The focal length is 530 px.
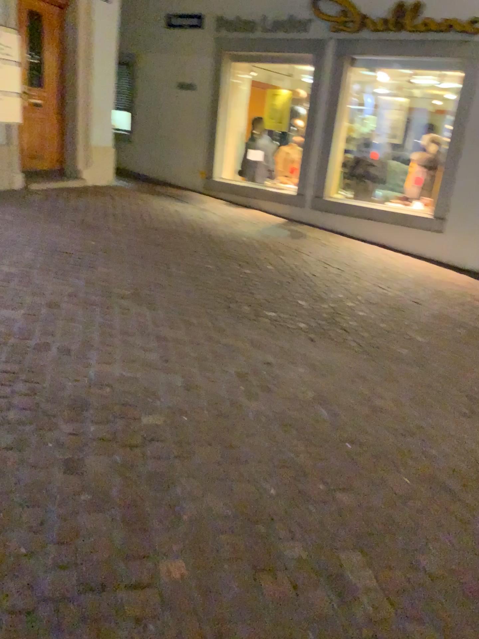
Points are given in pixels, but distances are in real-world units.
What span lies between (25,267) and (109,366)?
1.54 m

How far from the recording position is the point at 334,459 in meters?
2.38

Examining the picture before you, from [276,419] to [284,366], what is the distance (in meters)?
0.65

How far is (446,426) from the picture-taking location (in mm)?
2959

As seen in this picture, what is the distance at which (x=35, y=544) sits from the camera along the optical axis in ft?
5.15

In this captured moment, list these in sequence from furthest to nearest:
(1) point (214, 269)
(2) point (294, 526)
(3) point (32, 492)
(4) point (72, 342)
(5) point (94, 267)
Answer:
(1) point (214, 269) > (5) point (94, 267) > (4) point (72, 342) > (2) point (294, 526) > (3) point (32, 492)

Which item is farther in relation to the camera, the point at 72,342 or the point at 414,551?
the point at 72,342

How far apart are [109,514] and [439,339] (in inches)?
139

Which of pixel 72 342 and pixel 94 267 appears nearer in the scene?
pixel 72 342

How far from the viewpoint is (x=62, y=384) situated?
2.45m

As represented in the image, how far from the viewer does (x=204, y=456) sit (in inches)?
85.9

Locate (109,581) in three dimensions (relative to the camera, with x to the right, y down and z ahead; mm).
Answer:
(-367, 767, 1508)

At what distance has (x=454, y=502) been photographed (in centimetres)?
230

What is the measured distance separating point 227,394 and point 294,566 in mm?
1115

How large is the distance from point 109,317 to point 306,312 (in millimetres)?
1694

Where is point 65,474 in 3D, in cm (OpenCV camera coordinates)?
(-62, 57, 188)

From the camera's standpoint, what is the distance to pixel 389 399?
3123 mm

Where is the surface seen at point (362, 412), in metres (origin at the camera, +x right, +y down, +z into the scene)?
(0.67, 0.54, 2.89)

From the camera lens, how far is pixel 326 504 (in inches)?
81.6

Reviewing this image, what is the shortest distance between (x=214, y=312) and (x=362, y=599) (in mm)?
2430

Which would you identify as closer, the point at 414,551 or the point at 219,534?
the point at 219,534

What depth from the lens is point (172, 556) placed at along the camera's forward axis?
5.41 ft

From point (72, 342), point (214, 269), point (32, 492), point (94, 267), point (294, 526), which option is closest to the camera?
point (32, 492)
